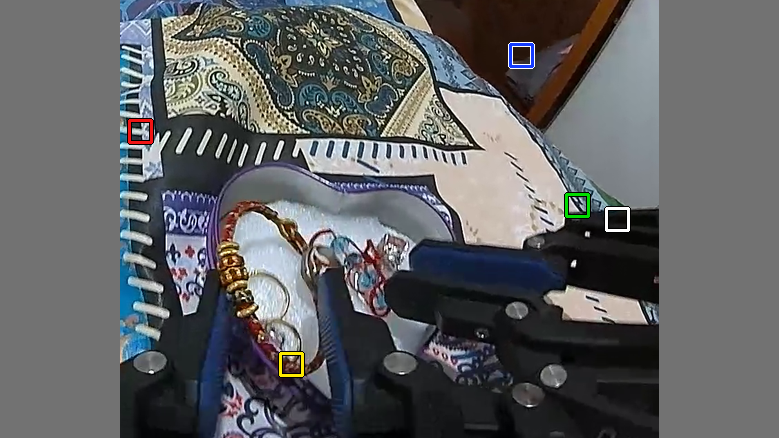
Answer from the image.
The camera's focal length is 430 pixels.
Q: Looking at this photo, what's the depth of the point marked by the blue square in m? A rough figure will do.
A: About 1.83 meters from the camera.
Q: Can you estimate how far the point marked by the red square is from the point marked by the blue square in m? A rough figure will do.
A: I get 1.95 meters.
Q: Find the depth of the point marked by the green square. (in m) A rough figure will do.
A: Maybe 0.36 meters.
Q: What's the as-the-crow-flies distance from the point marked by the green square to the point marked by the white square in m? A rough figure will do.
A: Looks like 0.22 meters.
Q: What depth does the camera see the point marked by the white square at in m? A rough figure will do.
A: Around 0.15 meters.
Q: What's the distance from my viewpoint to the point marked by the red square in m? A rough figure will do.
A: About 0.17 meters from the camera.
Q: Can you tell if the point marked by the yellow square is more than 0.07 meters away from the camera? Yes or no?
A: yes
